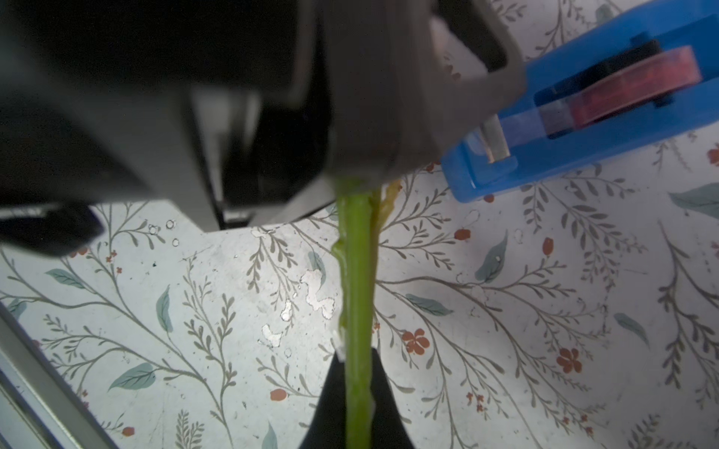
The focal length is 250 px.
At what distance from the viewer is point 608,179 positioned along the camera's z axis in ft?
0.483

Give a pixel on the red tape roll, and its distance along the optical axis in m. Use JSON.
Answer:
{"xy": [638, 83], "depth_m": 0.098}

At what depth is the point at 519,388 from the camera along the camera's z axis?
14.8 centimetres

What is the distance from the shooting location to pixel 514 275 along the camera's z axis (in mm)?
150

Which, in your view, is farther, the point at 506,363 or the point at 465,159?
the point at 506,363

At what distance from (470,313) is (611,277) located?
0.082 m

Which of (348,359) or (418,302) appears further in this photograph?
(418,302)

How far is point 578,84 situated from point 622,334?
0.133 m

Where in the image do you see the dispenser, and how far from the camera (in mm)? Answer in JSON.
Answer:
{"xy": [584, 155], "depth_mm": 113}

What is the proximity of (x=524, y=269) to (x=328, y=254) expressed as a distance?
0.386ft

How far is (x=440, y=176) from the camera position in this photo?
15.5 centimetres

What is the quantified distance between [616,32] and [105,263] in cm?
31.4

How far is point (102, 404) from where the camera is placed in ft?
0.552

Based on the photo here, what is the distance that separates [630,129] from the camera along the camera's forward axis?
0.348ft

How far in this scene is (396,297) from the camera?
0.155m

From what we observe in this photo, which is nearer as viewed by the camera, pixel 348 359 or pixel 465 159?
pixel 348 359

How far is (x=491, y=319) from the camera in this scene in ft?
0.493

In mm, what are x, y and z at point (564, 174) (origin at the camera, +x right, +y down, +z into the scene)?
(124, -25, 149)

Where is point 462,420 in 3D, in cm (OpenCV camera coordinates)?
(6.4, 11.2, 15.0)

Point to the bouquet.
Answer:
(357, 292)
